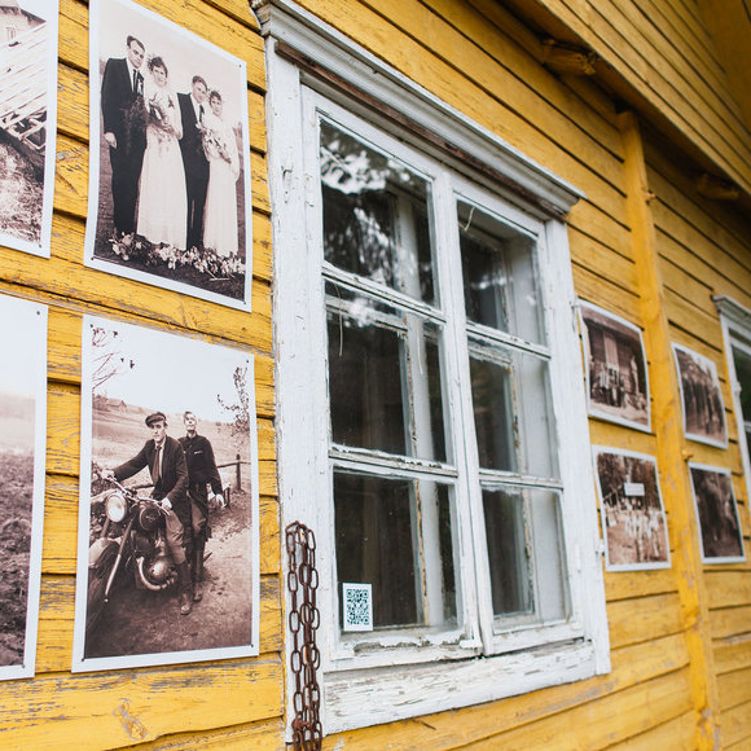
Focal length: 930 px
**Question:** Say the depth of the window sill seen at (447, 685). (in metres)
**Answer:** 2.03 meters.

